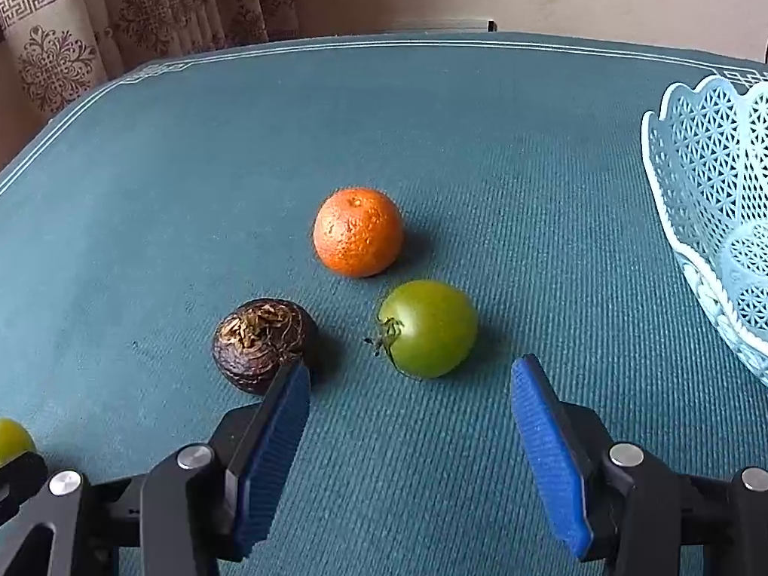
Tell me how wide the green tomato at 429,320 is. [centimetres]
About 3.3 centimetres.
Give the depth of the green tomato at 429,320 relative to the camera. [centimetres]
About 15.3 centimetres.
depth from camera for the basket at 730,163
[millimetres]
About 206 millimetres.
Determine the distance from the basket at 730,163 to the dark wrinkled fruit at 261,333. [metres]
About 0.245 metres.
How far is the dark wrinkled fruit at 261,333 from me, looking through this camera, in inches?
About 6.3 inches.
